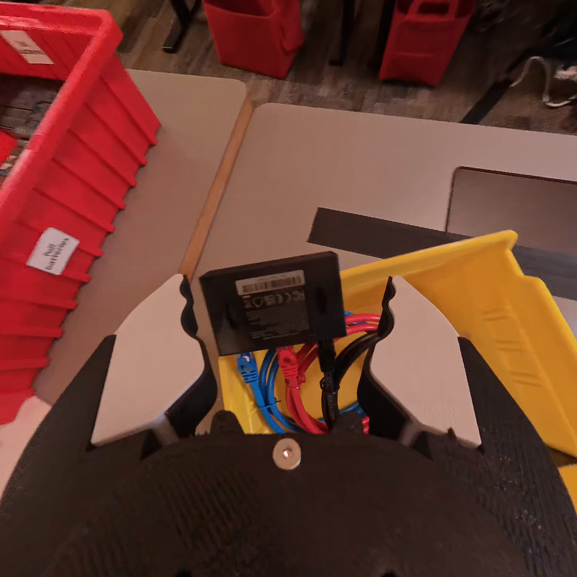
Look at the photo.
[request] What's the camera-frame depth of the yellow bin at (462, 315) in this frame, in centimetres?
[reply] 21.3 cm
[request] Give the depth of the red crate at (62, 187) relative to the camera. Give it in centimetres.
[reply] 22.8 cm
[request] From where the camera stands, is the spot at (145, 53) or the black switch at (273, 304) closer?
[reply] the black switch at (273, 304)
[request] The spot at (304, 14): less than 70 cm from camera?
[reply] no
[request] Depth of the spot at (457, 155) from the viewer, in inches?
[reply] 11.5 in
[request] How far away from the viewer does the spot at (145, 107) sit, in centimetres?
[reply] 29.2 cm
